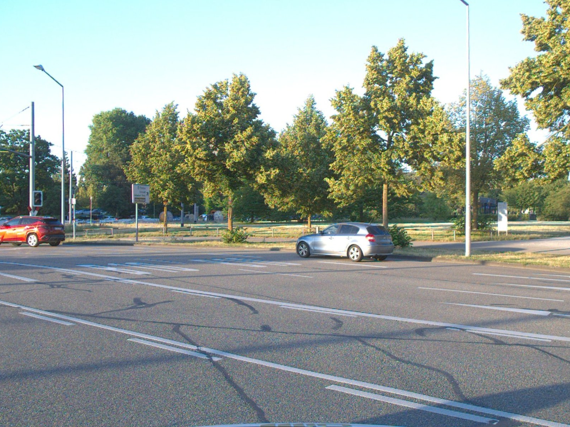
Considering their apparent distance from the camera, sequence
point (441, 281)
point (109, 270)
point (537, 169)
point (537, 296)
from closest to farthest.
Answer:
point (537, 296) → point (441, 281) → point (109, 270) → point (537, 169)

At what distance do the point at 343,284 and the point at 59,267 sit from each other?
29.6 feet

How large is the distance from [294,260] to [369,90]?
29.2 feet

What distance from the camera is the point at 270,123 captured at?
3350cm

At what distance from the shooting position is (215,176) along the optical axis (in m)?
33.4

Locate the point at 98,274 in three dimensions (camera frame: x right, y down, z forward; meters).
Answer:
(-5.01, 1.56, 15.38)

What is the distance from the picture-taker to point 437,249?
1031 inches

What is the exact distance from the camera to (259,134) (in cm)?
3293

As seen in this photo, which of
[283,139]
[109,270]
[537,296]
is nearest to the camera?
[537,296]

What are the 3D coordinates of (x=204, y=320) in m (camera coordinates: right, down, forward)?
(-1.20, 1.51, 8.52)

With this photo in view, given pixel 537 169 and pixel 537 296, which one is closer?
pixel 537 296

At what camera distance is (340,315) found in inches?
364

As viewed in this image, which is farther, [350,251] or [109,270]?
[350,251]

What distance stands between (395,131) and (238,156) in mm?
9370

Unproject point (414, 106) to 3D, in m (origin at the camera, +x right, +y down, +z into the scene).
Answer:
(5.82, -4.58, 25.91)

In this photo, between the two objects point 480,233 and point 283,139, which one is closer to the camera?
point 480,233

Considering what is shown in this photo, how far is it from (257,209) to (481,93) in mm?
47915

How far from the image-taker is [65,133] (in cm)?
3680

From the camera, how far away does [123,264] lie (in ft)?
61.2

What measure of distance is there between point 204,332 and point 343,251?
46.7ft

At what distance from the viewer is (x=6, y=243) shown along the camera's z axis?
3174 centimetres

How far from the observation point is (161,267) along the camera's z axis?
17.8 m

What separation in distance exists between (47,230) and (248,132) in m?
12.0
